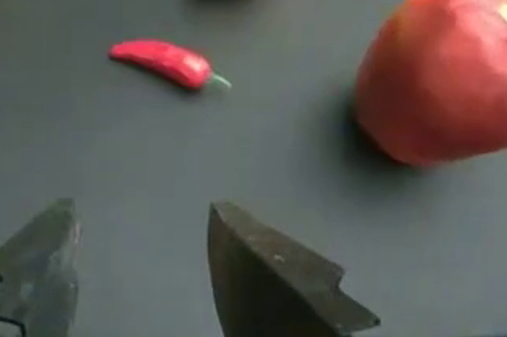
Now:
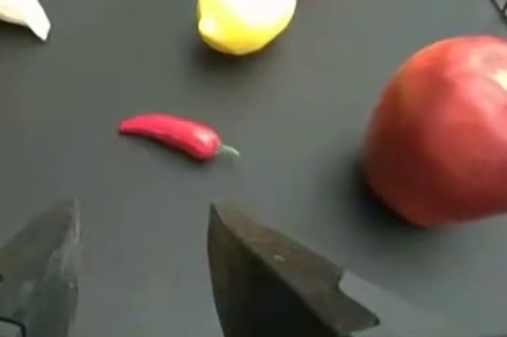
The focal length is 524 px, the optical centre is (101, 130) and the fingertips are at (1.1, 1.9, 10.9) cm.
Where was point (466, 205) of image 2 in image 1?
[457, 142]
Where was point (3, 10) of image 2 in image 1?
out of view
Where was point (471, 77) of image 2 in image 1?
[474, 9]
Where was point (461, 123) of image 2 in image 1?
[459, 57]
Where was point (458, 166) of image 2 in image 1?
[452, 102]
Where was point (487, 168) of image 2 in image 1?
[481, 104]
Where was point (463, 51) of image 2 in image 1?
out of view
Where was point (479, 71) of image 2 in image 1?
[482, 3]
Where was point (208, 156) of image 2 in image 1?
[199, 85]
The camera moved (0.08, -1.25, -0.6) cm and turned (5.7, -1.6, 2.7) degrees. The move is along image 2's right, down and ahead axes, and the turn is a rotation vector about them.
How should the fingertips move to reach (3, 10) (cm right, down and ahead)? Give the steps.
In image 1: out of view, so can't triangulate
Depth by eye: about 32.0 cm
Right of the camera = (x - centre x) * depth / focal length = (3 - 101) * 32.0 / 524 = -6.0 cm
Down from the camera = (y - centre y) * depth / focal length = (10 - 130) * 32.0 / 524 = -7.3 cm
Offset = (right, down, depth) - fingertips = (-6.0, -7.3, 32.0) - (1.1, 1.9, 10.9) = (-7.1, -9.2, 21.1) cm
Would the fingertips close on that exact spot? no
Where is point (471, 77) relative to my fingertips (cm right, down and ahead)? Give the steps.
In image 1: (474, 9)
Lens distortion: small
With the camera's turn undone = (474, 9) rotated by (-5.7, 1.6, -2.7) degrees = (484, 43)
Shift in y = 43 - 77 = -34 px
Pixels from centre = 43 - 130 = -87 px
Depth = (focal length * move down - pixels from centre * move ahead) / shift = (524 * (-1.25) - (-87) * (-0.6)) / (-34) = (-655 - 52.2) / (-34) = -707.2 / (-34) = 20.8 cm
Right of the camera: about 14.9 cm
Down from the camera: about -2.1 cm
Offset = (right, down, depth) - fingertips = (14.9, -2.1, 20.8) - (1.1, 1.9, 10.9) = (13.8, -4.0, 9.9) cm
Would the fingertips close on that exact spot? no
